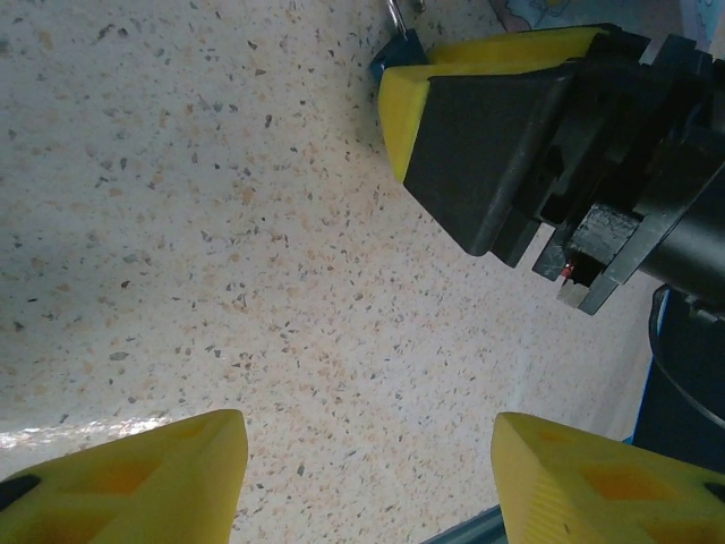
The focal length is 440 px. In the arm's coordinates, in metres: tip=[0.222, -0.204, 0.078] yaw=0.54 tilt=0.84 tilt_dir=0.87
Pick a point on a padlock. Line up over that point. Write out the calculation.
Padlock: pixel (403, 50)
Where the gripper would land: (213, 346)
Offset right in the picture: about 0.080 m
Offset up in the picture: about 0.099 m
Picture right, in the arm's axes = (cos(yaw), sin(yaw)) = (cos(0.54), sin(0.54)) = (0.858, 0.514)
Picture up, in the arm's axes = (-sin(yaw), cos(yaw)) = (-0.514, 0.858)
Move = offset right * picture right + offset up * picture up = 0.080 * (0.858, 0.514) + 0.099 * (-0.514, 0.858) = (0.018, 0.126) m
Goal = tip + move = (0.222, -0.204) + (0.018, 0.126) = (0.240, -0.078) m
Distance to move = sqrt(0.018^2 + 0.126^2) = 0.127 m
Lined up before the move (within 0.02 m)? 0.127 >= 0.02, so no
